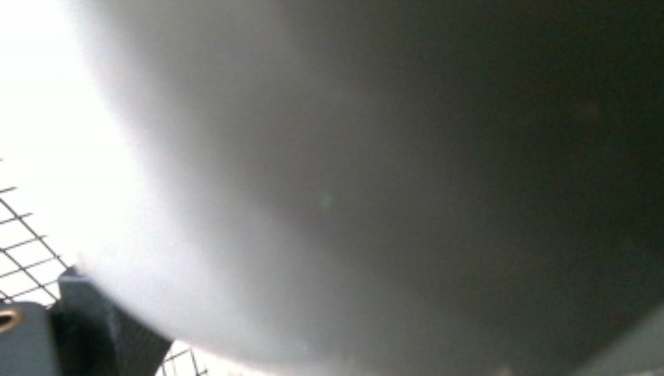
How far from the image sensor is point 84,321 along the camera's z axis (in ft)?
0.21

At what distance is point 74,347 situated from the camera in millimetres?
63

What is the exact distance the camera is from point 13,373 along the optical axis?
0.05 metres

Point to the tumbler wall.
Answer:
[404,145]

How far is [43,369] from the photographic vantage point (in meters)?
0.05

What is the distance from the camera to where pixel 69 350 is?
0.205 feet

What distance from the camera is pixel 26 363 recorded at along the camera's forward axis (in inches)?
2.08
